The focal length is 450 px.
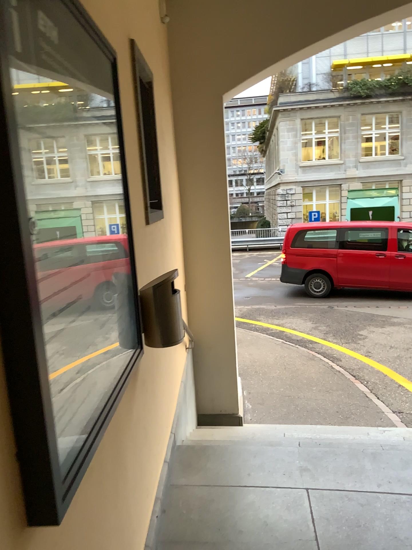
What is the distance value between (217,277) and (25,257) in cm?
373

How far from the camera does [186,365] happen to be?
3.62 m

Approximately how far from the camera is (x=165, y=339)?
2.04m

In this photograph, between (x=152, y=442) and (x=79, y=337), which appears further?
(x=152, y=442)

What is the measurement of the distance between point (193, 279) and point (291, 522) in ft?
8.70

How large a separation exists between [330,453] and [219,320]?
2.17 meters

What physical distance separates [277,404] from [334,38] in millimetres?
3486

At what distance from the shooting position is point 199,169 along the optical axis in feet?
14.1

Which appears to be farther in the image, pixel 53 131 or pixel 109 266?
pixel 109 266

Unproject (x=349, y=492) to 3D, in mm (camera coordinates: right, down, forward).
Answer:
(709, 1091, 2227)

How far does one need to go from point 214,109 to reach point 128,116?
237 cm

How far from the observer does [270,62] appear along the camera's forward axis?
161 inches

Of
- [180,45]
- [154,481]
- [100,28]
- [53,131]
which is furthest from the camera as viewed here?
[180,45]

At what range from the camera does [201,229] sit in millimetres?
4395

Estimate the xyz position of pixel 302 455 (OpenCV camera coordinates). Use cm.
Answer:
(55, 104, 255)

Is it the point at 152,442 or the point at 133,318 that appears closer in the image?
the point at 133,318

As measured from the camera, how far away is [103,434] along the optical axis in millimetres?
1407

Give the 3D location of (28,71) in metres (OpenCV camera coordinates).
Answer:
(-0.34, -0.38, 0.87)

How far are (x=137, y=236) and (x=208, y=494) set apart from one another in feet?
4.36

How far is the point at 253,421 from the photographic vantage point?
14.4ft

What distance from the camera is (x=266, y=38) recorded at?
4055 mm

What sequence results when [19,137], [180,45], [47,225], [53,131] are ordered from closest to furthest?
[19,137] < [47,225] < [53,131] < [180,45]

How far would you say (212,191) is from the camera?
4332 mm
